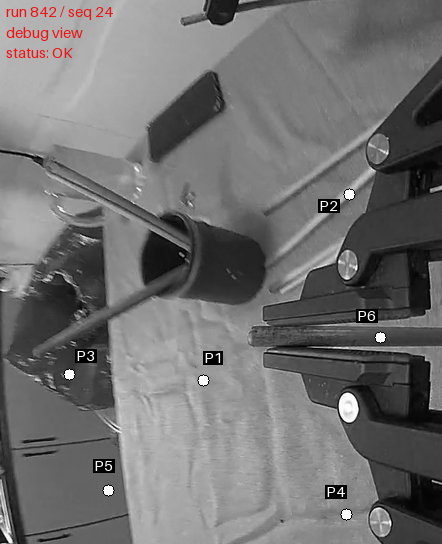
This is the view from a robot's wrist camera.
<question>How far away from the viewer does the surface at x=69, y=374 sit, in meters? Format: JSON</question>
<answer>{"estimate_m": 0.748}</answer>
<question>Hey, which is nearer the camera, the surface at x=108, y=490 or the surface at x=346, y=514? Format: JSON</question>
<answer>{"estimate": "surface at x=346, y=514"}</answer>
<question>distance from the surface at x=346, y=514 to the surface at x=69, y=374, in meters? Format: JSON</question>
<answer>{"estimate_m": 0.665}</answer>
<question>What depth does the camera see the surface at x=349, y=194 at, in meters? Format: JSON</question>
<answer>{"estimate_m": 0.308}</answer>
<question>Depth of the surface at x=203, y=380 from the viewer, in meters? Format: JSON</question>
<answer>{"estimate_m": 0.420}</answer>
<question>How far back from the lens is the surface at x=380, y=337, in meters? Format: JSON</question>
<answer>{"estimate_m": 0.117}</answer>
